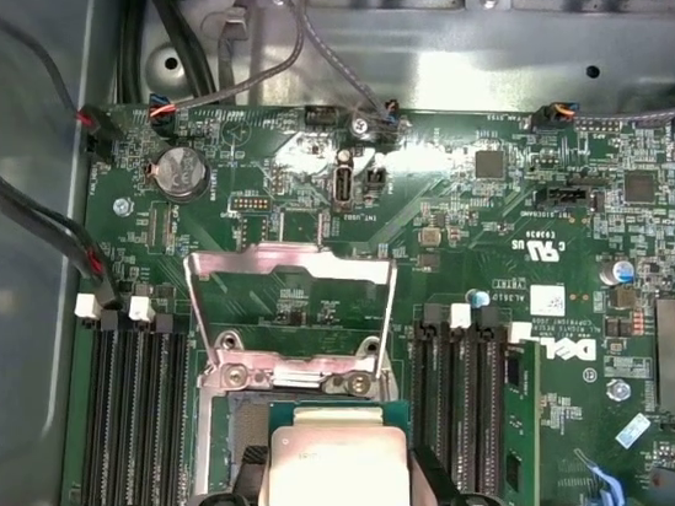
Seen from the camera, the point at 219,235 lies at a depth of 0.194 m.
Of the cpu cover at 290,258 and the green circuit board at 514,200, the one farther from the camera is the green circuit board.
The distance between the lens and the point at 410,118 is 0.199 m.
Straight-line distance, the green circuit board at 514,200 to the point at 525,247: 0.019 m.
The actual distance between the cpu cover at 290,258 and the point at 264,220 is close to 0.061 m.
